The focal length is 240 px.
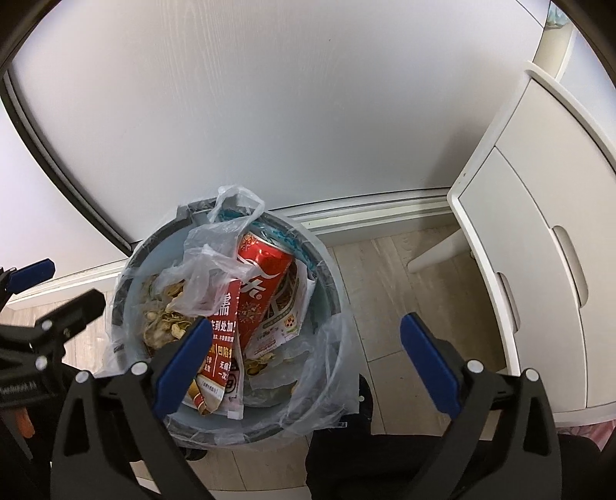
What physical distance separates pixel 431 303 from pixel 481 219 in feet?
1.052

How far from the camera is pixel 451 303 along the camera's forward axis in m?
0.528

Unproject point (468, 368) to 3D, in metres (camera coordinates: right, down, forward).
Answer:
(0.056, 0.039, 0.060)

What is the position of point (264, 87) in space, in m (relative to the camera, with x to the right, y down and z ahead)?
(-0.054, -0.219, 0.248)

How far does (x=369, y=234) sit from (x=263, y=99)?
0.411 m

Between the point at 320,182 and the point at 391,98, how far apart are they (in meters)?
0.217

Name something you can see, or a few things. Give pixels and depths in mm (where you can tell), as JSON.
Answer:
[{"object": "white skirting board", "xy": [366, 215], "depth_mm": 526}, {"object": "crumpled clear bag", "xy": [204, 281]}, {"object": "red can", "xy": [262, 277], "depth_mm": 221}, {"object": "white cabinet", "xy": [520, 250]}]

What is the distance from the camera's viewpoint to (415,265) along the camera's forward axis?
0.540m

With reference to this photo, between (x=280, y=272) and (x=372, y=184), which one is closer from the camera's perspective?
(x=280, y=272)

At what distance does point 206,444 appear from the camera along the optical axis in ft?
0.447

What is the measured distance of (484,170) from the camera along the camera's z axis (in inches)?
9.32

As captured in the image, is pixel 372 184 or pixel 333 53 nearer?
pixel 333 53

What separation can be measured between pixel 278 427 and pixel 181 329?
14.0cm

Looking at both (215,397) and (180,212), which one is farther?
(180,212)

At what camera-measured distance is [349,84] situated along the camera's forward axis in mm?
263

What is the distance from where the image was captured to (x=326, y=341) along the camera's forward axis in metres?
0.188

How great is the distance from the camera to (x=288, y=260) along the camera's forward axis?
236 mm

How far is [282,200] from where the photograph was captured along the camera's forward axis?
477mm
